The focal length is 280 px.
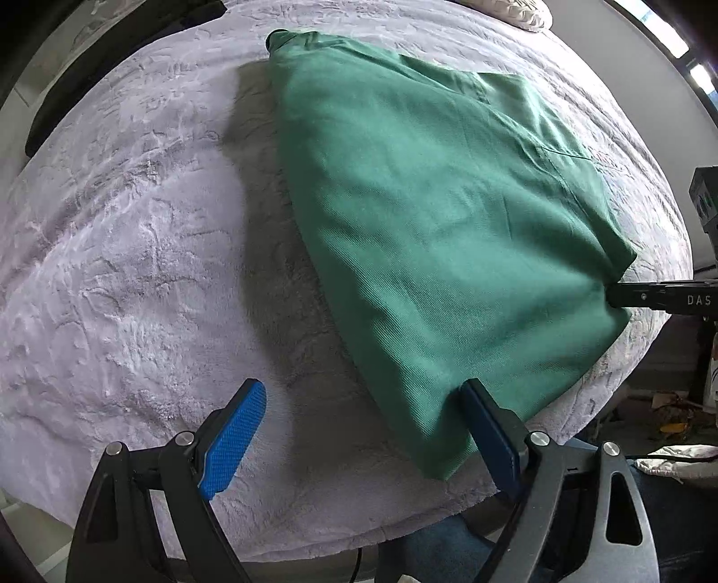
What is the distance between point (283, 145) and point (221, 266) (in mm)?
82

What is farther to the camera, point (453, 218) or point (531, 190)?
point (531, 190)

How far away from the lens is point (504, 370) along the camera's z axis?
0.394 feet

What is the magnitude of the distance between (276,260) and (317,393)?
0.08 meters

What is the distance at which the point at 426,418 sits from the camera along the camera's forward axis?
0.330ft

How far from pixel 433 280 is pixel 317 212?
5.9cm

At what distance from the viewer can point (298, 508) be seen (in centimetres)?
13.4

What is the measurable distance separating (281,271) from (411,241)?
80 mm

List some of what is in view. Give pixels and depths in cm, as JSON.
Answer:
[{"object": "green garment", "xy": [440, 224], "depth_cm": 12.0}, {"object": "grey plush blanket", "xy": [135, 269], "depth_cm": 13.9}]

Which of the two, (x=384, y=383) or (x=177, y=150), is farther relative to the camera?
(x=177, y=150)

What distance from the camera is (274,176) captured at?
0.17 metres

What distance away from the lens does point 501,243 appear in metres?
0.13

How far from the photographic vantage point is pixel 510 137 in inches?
5.90

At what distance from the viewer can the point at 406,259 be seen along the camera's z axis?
0.366ft

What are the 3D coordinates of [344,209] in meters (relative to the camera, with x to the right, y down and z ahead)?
(-0.007, -0.041, 0.114)

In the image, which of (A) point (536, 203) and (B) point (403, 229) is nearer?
(B) point (403, 229)

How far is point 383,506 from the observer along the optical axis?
0.14 m

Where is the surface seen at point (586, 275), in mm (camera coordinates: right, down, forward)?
(151, -20, 139)
